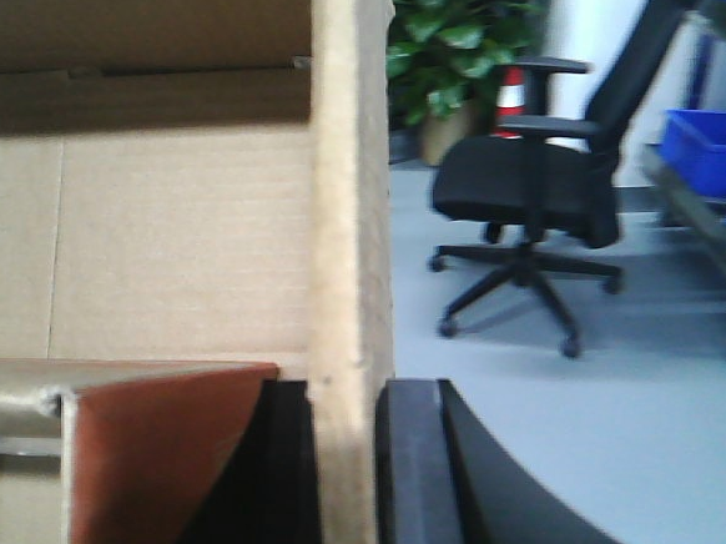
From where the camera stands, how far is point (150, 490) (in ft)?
0.489

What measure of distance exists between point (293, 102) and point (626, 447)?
133.2cm

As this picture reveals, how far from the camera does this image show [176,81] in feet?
0.988

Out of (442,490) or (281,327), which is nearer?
(442,490)

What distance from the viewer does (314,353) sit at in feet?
0.301

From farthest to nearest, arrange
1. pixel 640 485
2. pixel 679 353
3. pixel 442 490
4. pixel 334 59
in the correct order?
pixel 679 353
pixel 640 485
pixel 334 59
pixel 442 490

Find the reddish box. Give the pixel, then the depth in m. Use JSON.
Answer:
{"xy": [156, 461], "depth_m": 0.151}

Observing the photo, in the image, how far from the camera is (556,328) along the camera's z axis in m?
1.740

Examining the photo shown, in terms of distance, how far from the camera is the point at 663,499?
4.194ft

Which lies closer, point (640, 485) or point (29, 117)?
point (29, 117)

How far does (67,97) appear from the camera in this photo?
12.39 inches

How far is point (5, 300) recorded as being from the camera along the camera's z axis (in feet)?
0.998

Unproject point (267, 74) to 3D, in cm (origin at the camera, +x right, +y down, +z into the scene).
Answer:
(-4.6, -9.5, 29.4)

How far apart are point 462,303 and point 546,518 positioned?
1.654 meters

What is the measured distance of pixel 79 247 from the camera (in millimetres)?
299

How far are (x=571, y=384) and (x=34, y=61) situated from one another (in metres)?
1.466

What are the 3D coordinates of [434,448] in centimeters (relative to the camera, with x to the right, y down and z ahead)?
(1.1, 2.7, 9.5)

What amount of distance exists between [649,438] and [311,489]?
150.3 centimetres
